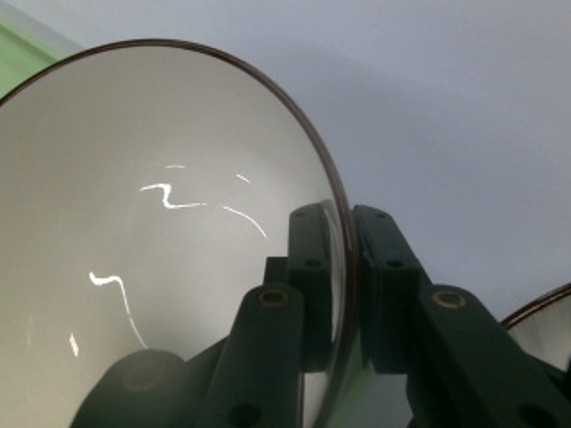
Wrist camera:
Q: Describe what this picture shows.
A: A dark gripper pinches the brown rim of a shiny, pale bowl on a light surface, with part of another brown-rimmed dish at the right edge.
Q: How far is the spot at (502, 143) from where the picture was taken?
A: 12.8 centimetres.
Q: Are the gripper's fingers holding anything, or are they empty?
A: They are closed around the rim of a round, pale dish.
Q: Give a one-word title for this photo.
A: Bowl
